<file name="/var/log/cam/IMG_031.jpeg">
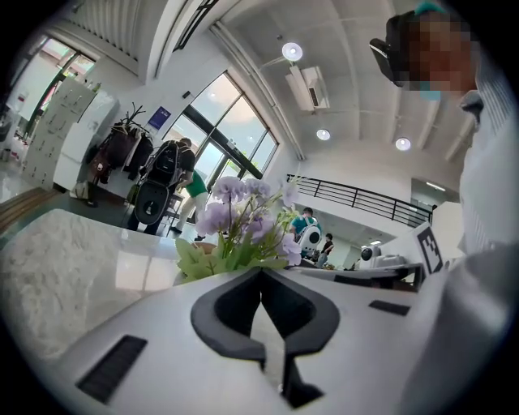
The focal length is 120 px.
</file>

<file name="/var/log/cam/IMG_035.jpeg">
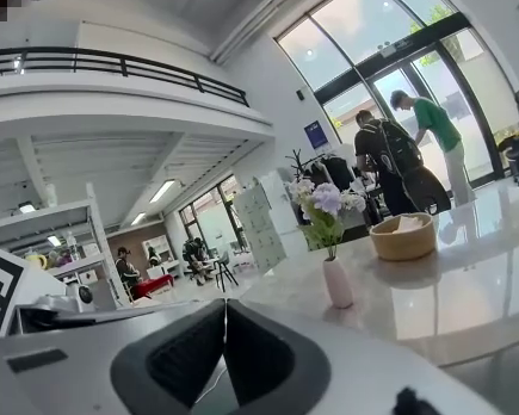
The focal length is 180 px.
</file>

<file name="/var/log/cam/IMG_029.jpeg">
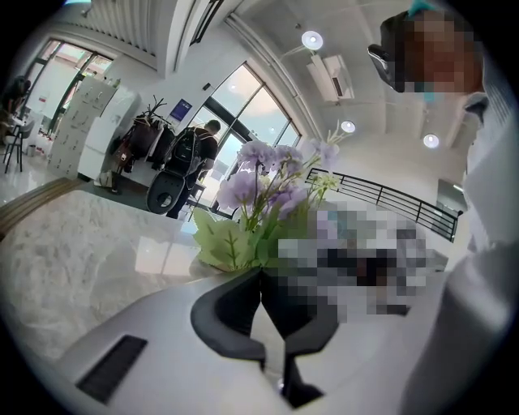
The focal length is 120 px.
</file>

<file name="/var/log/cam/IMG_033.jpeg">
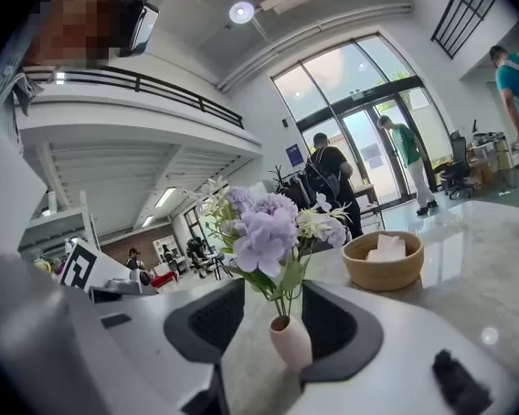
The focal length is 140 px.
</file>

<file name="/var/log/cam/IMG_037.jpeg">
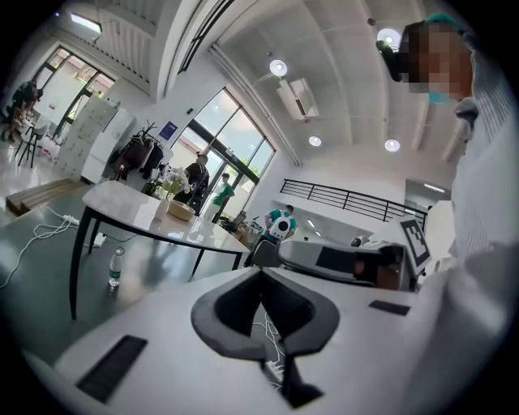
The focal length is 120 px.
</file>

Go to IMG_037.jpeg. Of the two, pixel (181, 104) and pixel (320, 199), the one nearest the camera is pixel (181, 104).
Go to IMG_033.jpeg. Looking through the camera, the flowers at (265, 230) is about 0.12 m away.
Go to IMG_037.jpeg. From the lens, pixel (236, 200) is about 4.85 m away.
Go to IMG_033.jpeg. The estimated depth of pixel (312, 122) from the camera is 2.85 m.
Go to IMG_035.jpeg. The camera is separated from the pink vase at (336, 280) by 0.39 m.
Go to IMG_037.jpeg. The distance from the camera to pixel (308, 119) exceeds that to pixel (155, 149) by 2.20 m.
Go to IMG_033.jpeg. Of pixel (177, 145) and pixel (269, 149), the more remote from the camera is pixel (269, 149).
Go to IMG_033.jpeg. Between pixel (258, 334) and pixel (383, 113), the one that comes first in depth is pixel (258, 334).
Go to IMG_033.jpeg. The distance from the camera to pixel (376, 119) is 2.09 m.
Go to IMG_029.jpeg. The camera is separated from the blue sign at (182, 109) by 1.91 m.
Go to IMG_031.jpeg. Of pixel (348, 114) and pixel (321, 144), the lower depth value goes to pixel (348, 114).
